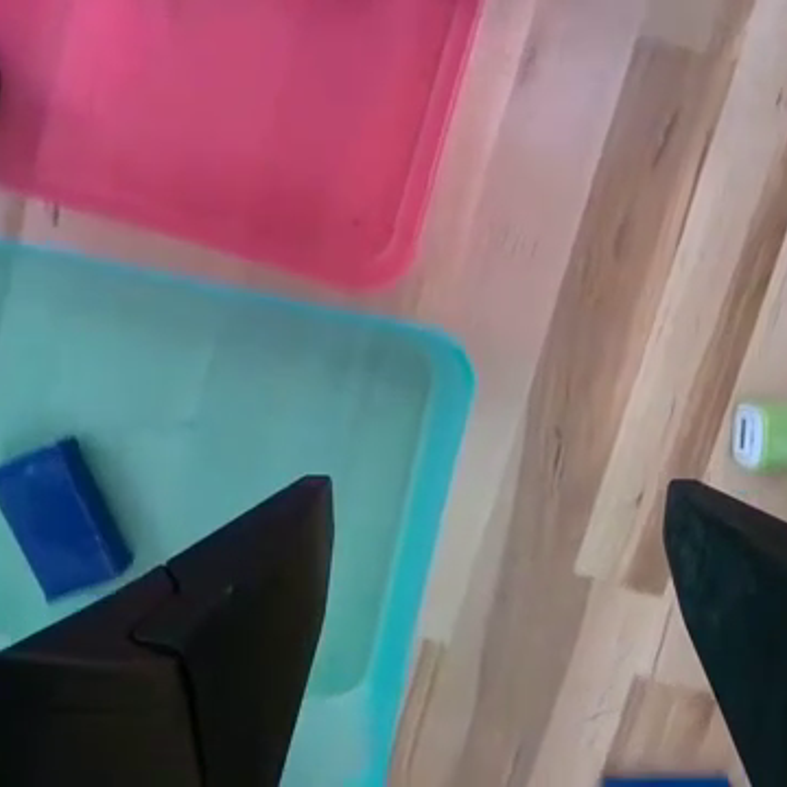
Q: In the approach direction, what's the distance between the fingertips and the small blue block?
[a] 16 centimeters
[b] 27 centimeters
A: a
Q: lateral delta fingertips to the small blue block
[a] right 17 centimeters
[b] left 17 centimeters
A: b
